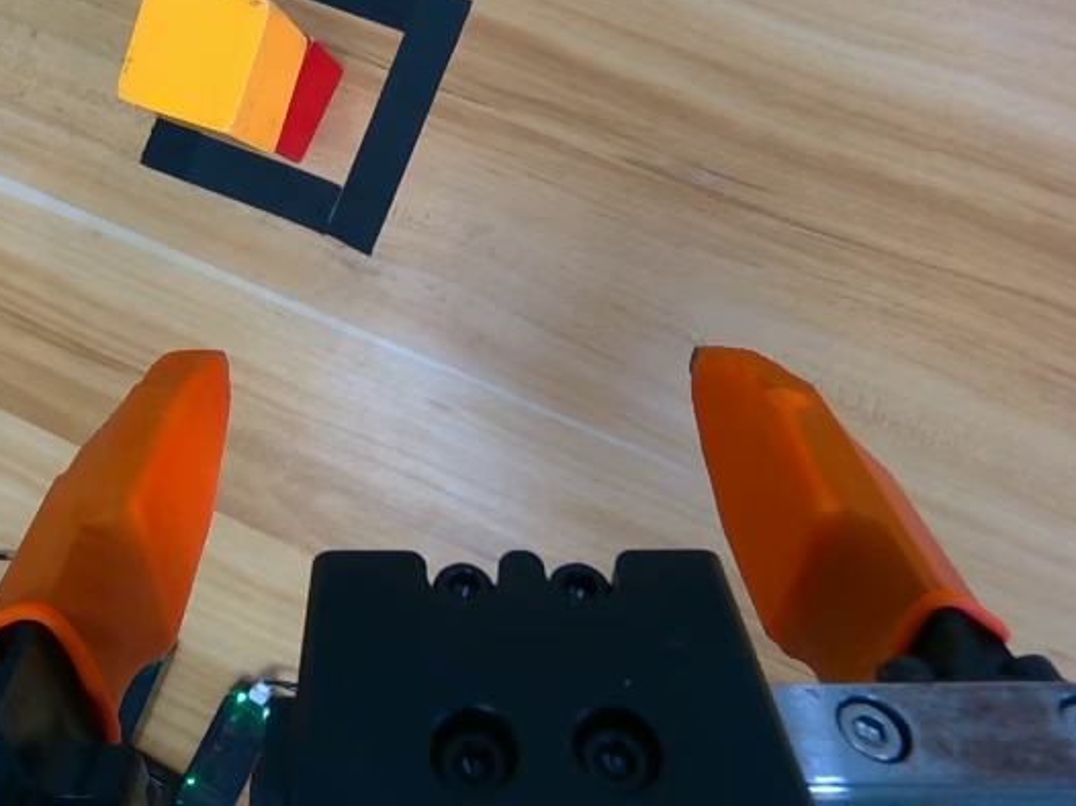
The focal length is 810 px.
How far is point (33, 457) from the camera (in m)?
0.336
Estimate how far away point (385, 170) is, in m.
0.307
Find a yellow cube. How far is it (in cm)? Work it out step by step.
Location: (213, 60)
Endpoints: (134, 33), (296, 85)
Apparent size = √((296 - 134)² + (85 - 33)²) = 170 px
Physical size ≈ 5.1 cm
Distance = focal length · physical size / apparent size = 810 · 5.1 / 170 = 24.3 cm
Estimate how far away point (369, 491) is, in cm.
31.5
